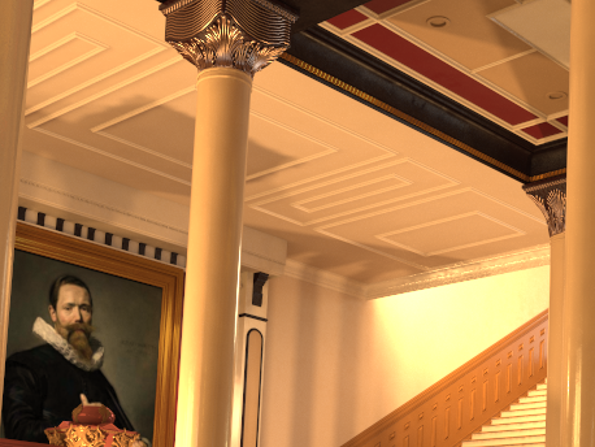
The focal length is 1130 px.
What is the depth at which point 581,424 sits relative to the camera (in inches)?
175

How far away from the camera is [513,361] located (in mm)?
18443

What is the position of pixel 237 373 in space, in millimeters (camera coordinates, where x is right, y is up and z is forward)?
(-723, -1815, 13792)

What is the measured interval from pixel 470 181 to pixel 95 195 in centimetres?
395

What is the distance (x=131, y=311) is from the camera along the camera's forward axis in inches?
507

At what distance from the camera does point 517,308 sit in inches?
739

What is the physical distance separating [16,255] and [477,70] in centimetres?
527

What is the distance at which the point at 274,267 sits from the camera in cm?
1409

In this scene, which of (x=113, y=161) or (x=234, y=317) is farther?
(x=113, y=161)

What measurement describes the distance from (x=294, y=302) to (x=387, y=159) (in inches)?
157

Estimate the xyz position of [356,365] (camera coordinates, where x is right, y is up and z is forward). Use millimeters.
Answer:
(842, -1961, 15723)

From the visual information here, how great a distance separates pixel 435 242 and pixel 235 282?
277 inches

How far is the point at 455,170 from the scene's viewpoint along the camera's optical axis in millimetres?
11795

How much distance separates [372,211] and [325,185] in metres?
1.01

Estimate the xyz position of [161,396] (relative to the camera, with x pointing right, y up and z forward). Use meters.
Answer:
(-1.53, -1.96, 12.88)

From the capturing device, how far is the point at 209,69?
7.73 meters

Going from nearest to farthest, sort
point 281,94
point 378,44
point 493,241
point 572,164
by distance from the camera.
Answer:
1. point 572,164
2. point 378,44
3. point 281,94
4. point 493,241

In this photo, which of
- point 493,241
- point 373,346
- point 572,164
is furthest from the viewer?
point 373,346

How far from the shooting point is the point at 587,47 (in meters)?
4.95

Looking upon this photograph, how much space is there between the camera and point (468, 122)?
1019 cm

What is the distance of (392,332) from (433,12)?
841cm

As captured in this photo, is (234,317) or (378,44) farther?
(378,44)

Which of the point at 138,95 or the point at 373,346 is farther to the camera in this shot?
the point at 373,346
